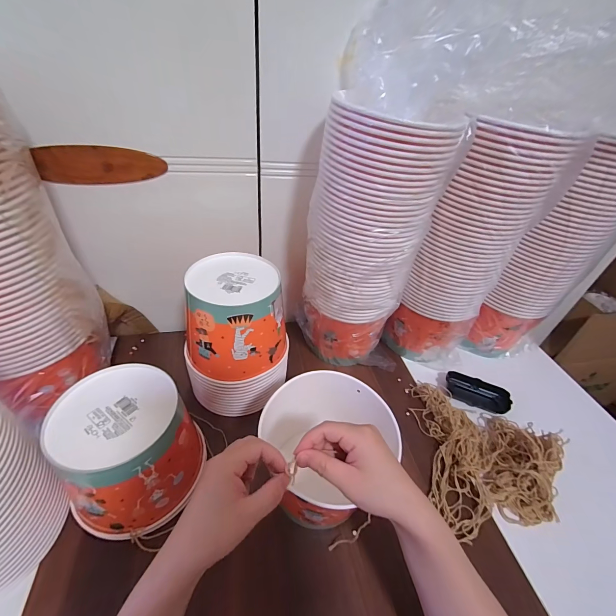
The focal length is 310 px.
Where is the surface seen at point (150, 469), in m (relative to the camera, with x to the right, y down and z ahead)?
(-0.167, 0.172, 0.329)

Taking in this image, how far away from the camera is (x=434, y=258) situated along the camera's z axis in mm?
479

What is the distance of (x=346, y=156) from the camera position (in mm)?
357

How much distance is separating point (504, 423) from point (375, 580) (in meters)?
0.317

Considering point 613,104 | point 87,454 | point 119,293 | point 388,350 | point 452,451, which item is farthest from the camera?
point 388,350

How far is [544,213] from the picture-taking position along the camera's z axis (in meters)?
0.436

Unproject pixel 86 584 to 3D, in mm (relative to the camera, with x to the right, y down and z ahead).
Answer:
(-243, 303, 341)

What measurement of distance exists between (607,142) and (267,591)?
68.9cm

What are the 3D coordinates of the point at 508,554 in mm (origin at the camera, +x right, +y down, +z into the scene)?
(409, 500, 626)

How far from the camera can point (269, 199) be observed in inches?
20.36

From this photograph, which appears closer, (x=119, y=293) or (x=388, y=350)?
(x=119, y=293)

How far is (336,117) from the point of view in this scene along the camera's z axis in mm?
350

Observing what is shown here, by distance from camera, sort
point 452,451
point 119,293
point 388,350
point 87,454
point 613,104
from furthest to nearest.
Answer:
point 388,350
point 119,293
point 452,451
point 613,104
point 87,454

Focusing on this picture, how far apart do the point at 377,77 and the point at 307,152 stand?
163 mm

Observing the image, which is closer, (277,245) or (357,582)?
(357,582)

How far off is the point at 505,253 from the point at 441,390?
266mm

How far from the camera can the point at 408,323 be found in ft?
1.898

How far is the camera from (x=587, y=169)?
40.9cm

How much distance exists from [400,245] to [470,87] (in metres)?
0.197

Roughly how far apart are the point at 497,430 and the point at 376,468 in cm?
35.2

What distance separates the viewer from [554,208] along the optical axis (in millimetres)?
448

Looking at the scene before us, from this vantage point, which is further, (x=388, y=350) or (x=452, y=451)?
(x=388, y=350)

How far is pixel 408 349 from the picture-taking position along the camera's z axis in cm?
61.4
